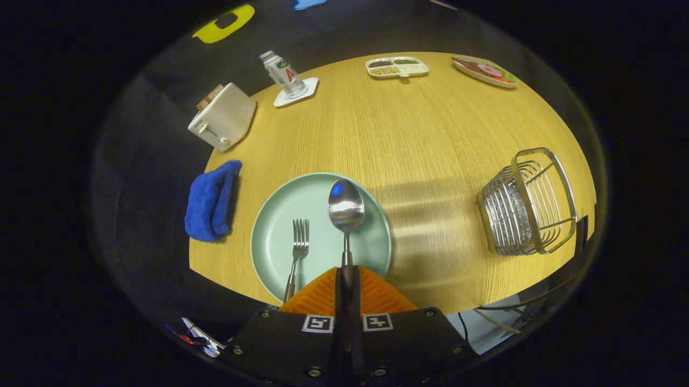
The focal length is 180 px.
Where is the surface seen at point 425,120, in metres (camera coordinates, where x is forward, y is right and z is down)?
(0.247, 0.127, -0.153)

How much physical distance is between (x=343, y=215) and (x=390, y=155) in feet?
0.457

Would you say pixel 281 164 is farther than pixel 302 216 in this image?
Yes

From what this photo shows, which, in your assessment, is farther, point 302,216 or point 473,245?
point 302,216

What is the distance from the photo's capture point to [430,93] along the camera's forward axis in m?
0.269

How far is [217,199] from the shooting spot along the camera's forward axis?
0.270 m

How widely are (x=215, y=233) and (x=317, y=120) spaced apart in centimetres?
33.4

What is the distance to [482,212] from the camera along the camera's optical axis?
16.5 centimetres

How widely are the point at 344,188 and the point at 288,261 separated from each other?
0.486 feet

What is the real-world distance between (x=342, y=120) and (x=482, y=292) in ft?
1.256

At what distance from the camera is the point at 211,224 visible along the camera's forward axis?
10.02 inches

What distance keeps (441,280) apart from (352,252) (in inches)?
4.42

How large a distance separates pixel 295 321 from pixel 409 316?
0.176 ft

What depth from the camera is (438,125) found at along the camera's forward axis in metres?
0.236

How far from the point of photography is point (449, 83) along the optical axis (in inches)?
10.55

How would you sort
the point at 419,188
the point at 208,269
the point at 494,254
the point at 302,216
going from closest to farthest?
the point at 494,254 < the point at 419,188 < the point at 302,216 < the point at 208,269

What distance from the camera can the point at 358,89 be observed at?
338 mm

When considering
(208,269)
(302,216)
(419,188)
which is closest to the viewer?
(419,188)

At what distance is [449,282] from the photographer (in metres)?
0.155

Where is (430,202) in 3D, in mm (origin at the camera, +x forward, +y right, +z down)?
(199, 99, 2)

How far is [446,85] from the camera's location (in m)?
0.267

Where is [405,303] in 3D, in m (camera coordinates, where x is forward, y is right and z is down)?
(0.083, 0.033, 0.070)

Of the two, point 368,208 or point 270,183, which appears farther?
point 270,183
